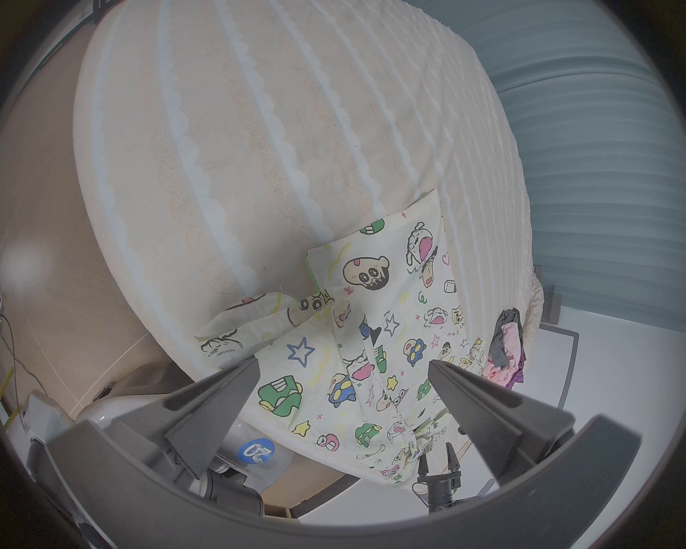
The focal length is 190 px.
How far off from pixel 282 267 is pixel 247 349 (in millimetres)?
70

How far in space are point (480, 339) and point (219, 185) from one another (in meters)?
0.579

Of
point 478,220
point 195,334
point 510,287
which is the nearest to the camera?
point 195,334

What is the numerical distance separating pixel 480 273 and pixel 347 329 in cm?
37.9

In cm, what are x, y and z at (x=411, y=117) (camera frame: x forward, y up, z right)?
(21.2, 23.2, 10.1)

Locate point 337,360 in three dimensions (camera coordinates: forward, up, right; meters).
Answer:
(0.168, -0.082, -0.004)

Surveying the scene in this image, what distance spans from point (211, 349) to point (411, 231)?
0.228 meters

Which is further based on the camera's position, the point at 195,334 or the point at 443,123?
the point at 443,123

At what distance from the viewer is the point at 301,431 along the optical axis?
15.4 centimetres

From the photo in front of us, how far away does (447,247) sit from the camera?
0.902 feet

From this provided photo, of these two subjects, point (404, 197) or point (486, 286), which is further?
point (486, 286)

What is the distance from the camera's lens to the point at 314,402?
0.531ft

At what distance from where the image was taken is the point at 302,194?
155 millimetres

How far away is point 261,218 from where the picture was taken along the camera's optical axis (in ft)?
0.455

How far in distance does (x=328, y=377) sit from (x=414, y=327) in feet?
0.472

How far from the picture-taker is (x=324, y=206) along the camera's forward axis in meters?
0.166

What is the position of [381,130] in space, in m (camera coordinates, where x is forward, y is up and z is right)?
(0.189, 0.176, 0.048)

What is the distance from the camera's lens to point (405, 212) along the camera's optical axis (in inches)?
8.53

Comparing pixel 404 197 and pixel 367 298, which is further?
pixel 404 197

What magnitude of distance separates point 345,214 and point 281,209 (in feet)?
0.206

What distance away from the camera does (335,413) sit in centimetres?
18.1

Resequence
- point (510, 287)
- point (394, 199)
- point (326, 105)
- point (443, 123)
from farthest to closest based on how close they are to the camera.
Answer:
point (510, 287) → point (443, 123) → point (394, 199) → point (326, 105)

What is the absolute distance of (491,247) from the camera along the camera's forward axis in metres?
0.389
